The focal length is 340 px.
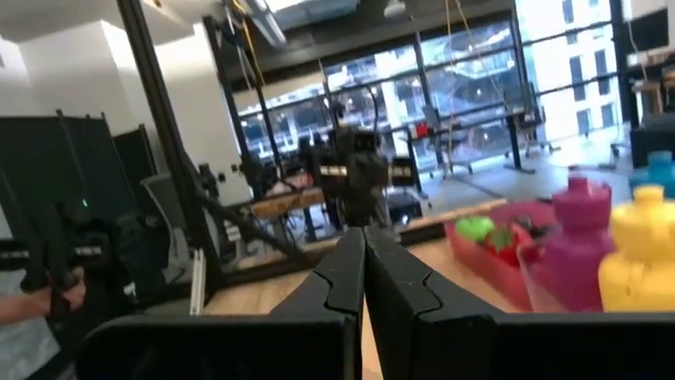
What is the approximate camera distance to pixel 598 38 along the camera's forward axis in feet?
15.017

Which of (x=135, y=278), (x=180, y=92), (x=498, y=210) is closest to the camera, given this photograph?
(x=498, y=210)

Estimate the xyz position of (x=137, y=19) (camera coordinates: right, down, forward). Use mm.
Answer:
(-427, -362, 728)

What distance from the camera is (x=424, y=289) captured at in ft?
0.218

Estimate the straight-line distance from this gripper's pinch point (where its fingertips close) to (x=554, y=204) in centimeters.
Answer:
28.8

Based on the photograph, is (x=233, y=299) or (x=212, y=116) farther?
(x=212, y=116)

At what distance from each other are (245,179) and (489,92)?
3.898 m

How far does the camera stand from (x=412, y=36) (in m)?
4.765

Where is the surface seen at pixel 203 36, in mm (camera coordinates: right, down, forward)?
(-1488, -1694, 3802)

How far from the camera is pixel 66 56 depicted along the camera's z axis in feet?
11.201

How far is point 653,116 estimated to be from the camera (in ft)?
10.442

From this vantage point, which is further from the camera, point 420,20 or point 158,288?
point 420,20

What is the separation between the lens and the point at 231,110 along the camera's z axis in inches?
146.78

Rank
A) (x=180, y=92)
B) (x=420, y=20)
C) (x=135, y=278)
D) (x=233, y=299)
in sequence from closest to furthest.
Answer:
1. (x=233, y=299)
2. (x=135, y=278)
3. (x=180, y=92)
4. (x=420, y=20)

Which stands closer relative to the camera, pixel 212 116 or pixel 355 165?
pixel 355 165

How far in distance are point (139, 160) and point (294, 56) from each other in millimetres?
2544

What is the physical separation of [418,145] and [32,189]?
426.2 centimetres

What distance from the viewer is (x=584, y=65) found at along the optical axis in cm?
465.5

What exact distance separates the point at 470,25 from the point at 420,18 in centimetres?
71.6

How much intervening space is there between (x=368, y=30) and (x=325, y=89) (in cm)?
99.5

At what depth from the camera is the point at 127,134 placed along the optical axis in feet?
10.945

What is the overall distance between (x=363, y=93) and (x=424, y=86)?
879mm

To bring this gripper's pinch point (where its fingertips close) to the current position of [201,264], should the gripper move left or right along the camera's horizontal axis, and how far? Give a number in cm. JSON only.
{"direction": "left", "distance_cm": 31.2}

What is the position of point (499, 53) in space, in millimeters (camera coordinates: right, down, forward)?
(2274, -1880, 4742)

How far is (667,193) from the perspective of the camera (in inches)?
11.75

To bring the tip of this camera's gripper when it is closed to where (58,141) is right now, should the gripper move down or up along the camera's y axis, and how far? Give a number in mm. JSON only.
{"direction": "up", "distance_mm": 375}

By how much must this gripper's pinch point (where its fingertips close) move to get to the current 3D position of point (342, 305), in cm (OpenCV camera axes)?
(-0.9, 0.2, -4.8)
